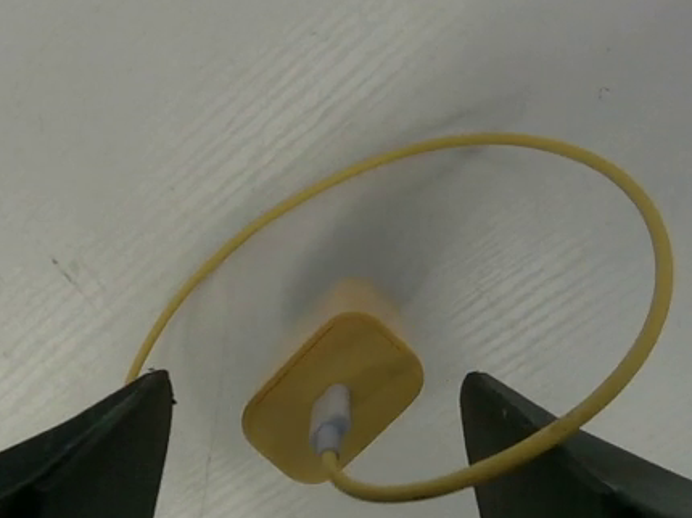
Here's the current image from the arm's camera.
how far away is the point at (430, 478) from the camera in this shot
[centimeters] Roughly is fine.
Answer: 21
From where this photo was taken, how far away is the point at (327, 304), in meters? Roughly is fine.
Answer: 0.20
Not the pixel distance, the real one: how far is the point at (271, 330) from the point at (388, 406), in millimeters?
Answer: 52
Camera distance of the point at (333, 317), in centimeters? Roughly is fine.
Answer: 16
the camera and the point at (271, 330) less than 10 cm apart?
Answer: no
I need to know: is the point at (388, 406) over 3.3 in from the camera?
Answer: yes
